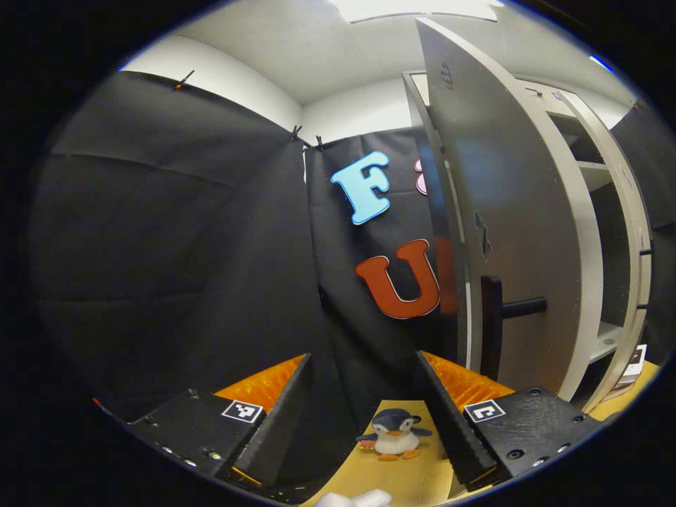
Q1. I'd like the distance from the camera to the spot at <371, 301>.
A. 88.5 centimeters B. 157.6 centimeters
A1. A.

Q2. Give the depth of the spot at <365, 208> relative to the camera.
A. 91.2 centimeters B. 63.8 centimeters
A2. A.

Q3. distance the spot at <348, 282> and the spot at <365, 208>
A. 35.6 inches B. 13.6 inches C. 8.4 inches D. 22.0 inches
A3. B.

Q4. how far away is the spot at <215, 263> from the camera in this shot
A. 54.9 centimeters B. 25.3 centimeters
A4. A.

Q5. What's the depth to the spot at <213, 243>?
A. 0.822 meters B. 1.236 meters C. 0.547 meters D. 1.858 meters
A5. C.

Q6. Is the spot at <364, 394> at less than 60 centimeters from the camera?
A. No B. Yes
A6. A.

